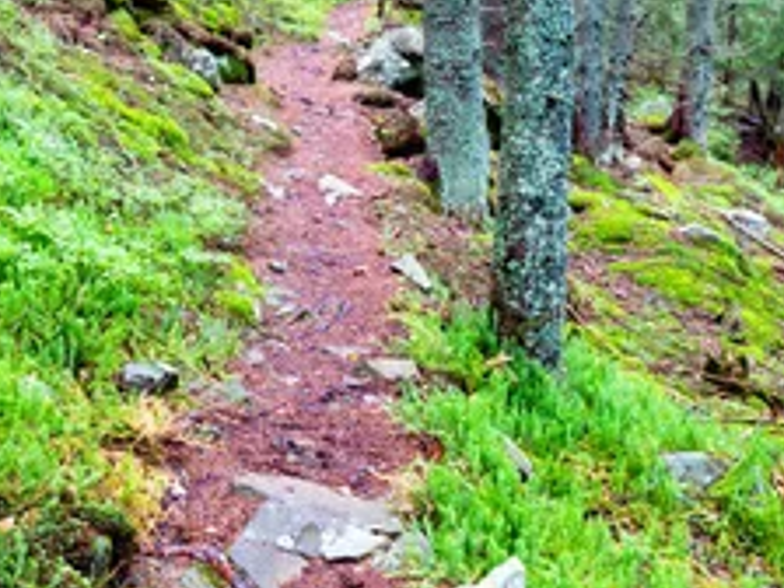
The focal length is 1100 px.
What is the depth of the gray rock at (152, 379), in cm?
527.7
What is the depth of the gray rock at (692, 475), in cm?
556.1
